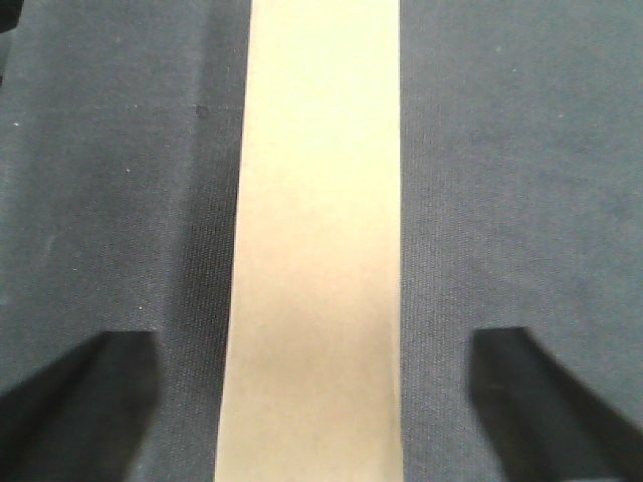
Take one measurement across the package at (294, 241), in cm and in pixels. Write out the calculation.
True span: about 4.6 cm
Endpoints: (235, 241), (399, 241)
Span in pixels = 399 - 235 = 164 px
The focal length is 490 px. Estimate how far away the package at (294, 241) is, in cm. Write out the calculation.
Depth = focal length * true span / span in pixels = 490 * 4.6 / 164 = 13.7 cm
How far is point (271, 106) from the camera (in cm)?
14.8
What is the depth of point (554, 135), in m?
0.341
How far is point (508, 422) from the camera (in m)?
0.082
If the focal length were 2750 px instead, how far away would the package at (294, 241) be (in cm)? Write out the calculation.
Depth = focal length * true span / span in pixels = 2750 * 4.6 / 164 = 77.1 cm
